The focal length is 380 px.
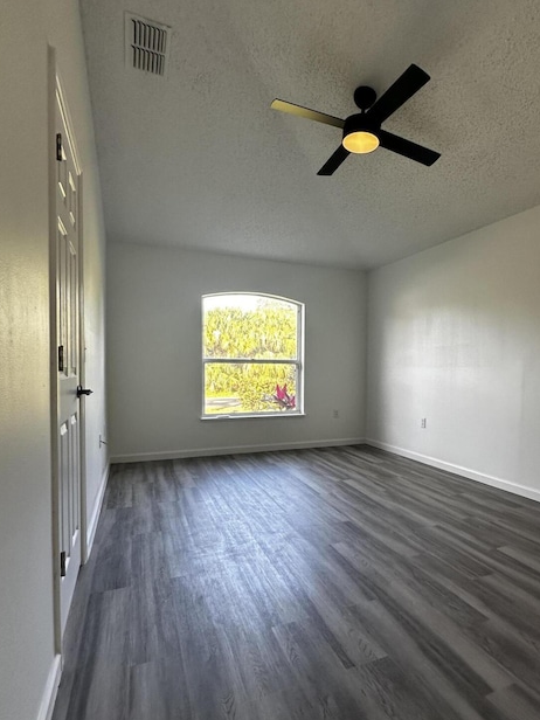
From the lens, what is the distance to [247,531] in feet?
8.88

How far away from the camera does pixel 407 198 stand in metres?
3.66

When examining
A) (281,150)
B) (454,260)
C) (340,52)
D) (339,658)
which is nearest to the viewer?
(339,658)

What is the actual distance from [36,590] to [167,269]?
443 centimetres

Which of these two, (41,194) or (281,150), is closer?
(41,194)

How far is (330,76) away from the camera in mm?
2525

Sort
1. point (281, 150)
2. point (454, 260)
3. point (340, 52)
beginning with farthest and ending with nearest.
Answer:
1. point (454, 260)
2. point (281, 150)
3. point (340, 52)

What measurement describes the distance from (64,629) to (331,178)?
12.0 feet

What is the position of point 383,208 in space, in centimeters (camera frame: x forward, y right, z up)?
(393, 119, 153)

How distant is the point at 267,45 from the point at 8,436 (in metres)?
2.51

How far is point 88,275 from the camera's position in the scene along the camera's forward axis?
2.77 metres

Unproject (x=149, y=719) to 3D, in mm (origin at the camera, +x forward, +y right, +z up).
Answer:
(1221, -384, -1169)

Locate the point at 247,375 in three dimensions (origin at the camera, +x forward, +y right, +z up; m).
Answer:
(5.44, -0.28, -0.25)

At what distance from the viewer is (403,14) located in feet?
6.80

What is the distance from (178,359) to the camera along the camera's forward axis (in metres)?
5.16

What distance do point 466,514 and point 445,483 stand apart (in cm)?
87

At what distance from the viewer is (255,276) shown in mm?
5478

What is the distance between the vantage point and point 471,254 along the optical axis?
13.1ft

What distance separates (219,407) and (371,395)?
2272 mm

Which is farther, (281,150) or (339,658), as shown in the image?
(281,150)

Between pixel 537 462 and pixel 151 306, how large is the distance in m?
4.59

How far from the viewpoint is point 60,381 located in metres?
1.69
